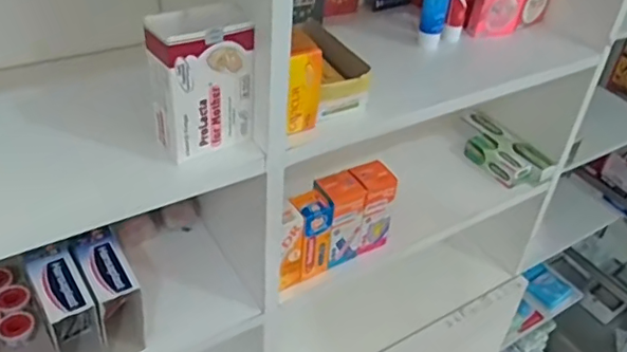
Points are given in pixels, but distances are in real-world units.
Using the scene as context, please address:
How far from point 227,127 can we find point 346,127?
0.447 ft

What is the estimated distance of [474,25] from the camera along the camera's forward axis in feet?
2.533

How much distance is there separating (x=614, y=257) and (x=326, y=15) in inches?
55.81

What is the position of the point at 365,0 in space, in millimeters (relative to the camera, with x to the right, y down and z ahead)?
(71, -240, 806)

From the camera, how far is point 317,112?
571mm

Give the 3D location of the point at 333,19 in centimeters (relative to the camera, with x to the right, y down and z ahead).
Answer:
(2.6, -20.2, 76.5)

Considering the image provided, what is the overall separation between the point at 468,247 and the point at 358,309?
0.266 m

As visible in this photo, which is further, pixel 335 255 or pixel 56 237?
pixel 335 255

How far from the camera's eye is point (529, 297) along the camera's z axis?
4.503 ft

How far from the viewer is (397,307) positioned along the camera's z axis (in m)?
0.919

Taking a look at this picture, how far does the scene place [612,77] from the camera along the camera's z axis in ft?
4.346

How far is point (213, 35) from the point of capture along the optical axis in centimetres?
46.8

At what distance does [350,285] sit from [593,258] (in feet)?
4.092

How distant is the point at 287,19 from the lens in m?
0.463

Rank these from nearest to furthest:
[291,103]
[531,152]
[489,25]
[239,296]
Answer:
[291,103] < [239,296] < [489,25] < [531,152]

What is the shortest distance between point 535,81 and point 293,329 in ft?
1.675

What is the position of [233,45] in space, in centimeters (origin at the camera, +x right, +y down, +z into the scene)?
(-6.5, -10.5, 48.5)

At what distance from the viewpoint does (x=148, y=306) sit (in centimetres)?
68.2

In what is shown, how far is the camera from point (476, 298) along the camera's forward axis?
3.178ft

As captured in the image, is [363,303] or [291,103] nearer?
[291,103]

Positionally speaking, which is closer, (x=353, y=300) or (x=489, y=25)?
(x=489, y=25)

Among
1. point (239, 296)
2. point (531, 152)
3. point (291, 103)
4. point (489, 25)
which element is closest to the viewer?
point (291, 103)

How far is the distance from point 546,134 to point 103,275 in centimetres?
65.6
